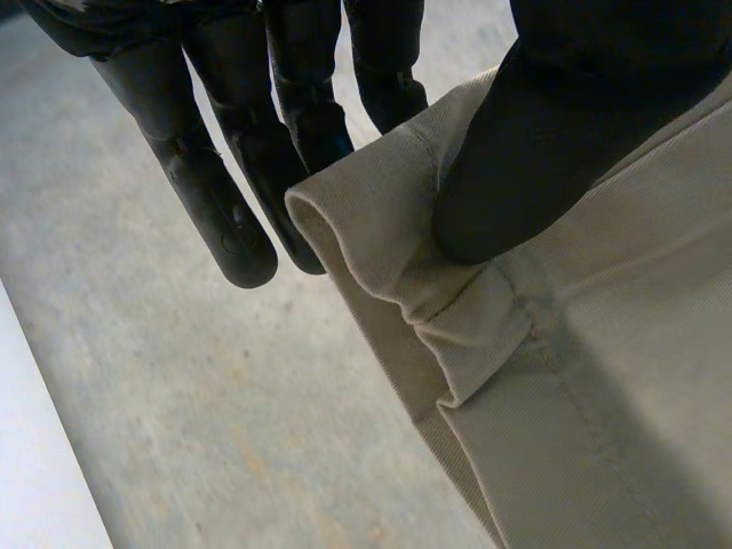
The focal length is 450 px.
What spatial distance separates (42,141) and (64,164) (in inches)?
3.37

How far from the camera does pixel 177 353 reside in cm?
73.8

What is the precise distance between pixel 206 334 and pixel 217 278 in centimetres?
10.1

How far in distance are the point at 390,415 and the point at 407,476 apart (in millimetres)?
89

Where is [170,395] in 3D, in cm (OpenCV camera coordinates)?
(-31.3, 18.7, 71.4)

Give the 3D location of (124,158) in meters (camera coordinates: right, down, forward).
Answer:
(-0.488, -0.241, 0.895)

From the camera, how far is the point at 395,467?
0.663 metres

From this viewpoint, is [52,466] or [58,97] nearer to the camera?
[52,466]

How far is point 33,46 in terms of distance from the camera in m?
1.025

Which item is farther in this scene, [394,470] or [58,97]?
[58,97]

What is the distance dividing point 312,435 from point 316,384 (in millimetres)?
76

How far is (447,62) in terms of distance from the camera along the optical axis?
967 mm

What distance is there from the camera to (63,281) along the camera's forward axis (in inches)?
31.41

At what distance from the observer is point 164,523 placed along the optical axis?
64.8 cm

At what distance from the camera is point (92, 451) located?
2.260 ft

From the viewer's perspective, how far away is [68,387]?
0.727 metres

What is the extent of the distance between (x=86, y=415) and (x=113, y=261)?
0.882 ft

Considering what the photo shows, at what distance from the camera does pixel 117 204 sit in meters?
0.854

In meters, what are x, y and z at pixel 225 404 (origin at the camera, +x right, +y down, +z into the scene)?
(-0.222, 0.199, 0.705)

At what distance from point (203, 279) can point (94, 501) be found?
37.3cm
